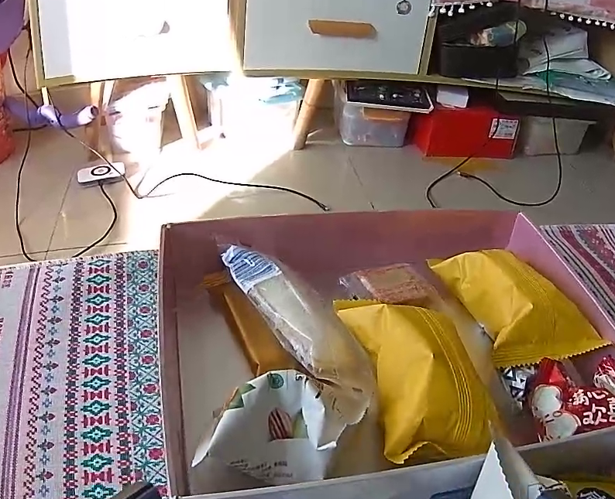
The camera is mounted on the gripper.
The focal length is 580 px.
Is the surface at <10, 184> further away from the camera than the surface at <460, 384>? Write 1 for yes and 0 for no.
Answer: 1
Is the small biscuit pack @ <388, 285> further away from the camera than the white-green pouch @ <265, 433>? Write 1 for yes and 0 for no.
Answer: 1
Is the surface at <481, 455> further away from the camera than the red bag @ <583, 406>? Write 1 for yes and 0 for no.
Answer: 0
Is the surface at <383, 173> further away from the camera than the surface at <99, 388>? Write 1 for yes and 0 for no.
Answer: 1
Is the surface at <458, 33> further away from the camera than the surface at <180, 357>? Write 1 for yes and 0 for no.
Answer: 1
Taking depth into account, what's the distance between the surface at <383, 173> and the surface at <460, 384>? Tell me briefly.
Answer: Roughly 98.3 cm.
Based on this photo, what's the distance between the surface at <458, 33> and the white-green pouch @ <265, 433>? Answer in a sentence.
Answer: I get 107.2 cm.
